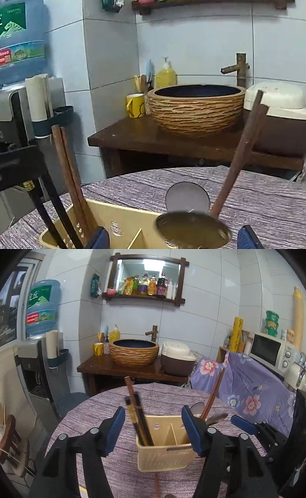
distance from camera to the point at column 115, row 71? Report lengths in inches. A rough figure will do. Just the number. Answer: 42
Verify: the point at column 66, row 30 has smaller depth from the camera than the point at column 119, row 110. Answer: yes
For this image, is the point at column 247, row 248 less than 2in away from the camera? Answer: no
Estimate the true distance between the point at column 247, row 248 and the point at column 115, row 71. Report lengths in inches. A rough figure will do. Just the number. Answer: 41
